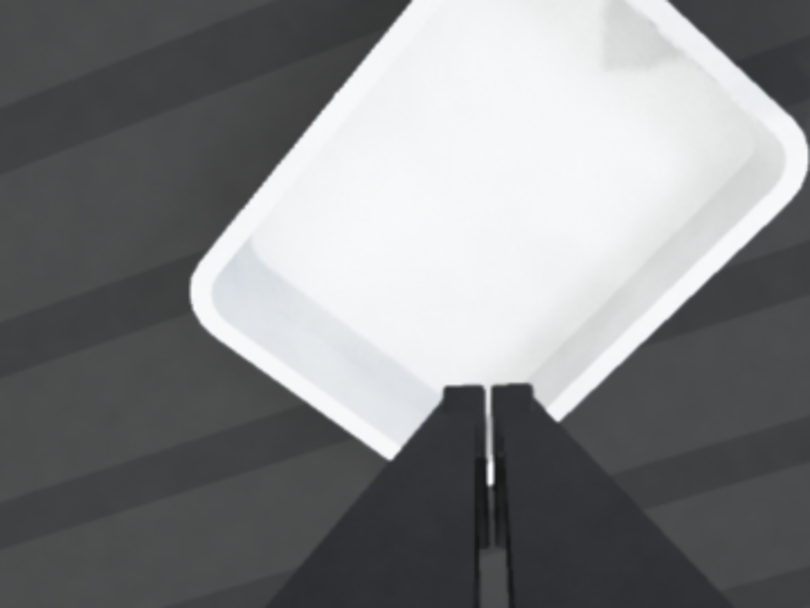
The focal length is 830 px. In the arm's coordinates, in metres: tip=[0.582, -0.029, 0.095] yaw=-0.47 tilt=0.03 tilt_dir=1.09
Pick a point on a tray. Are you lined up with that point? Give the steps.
Tray: at (500, 190)
Where the gripper would land: (481, 187)
Offset right in the image ≈ 0.006 m
Offset up in the image ≈ -0.001 m
Image right, in the arm's axes = (cos(yaw), sin(yaw)) = (cos(-0.47), sin(-0.47)) = (0.892, -0.453)
Image up, in the arm's axes = (-sin(yaw), cos(yaw)) = (0.453, 0.892)
Move = offset right · image right + offset up · image up = 0.006 · (0.892, -0.453) + (-0.001) · (0.453, 0.892) = (0.005, -0.004) m
New position = tip + move = (0.582, -0.029) + (0.005, -0.004) = (0.587, -0.033) m
Length of the move = √(0.005² + (-0.004)²) = 0.006 m
Lined up (within 0.02 m)? 0.006 < 0.02, so yes
